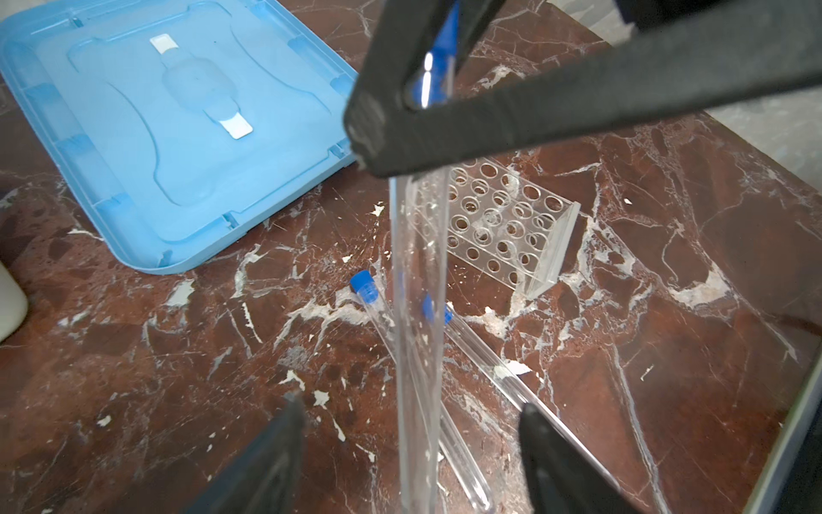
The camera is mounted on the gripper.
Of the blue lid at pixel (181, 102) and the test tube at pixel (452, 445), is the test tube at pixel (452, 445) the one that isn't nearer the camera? no
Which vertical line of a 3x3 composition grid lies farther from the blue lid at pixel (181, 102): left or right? right
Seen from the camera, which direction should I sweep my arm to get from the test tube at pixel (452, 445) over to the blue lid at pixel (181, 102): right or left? left
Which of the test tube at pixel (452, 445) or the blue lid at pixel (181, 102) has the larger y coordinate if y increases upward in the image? the blue lid
